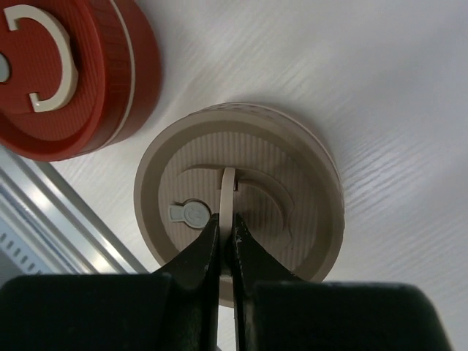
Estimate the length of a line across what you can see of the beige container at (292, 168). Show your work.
Physical size ≈ 10.8 cm
Edge pixels: (135, 176), (342, 199)
Size in the image = √((342 - 135)² + (199 - 176)²) = 208 px
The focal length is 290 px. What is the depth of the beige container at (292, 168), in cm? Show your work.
Depth = focal length · physical size / size in the image = 290 · 10.8 / 208 = 15.1 cm
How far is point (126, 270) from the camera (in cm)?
27.4
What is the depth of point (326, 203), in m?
0.14
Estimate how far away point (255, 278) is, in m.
0.07
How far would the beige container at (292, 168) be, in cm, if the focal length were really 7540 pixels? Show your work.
Depth = focal length · physical size / size in the image = 7540 · 10.8 / 208 = 391.5 cm
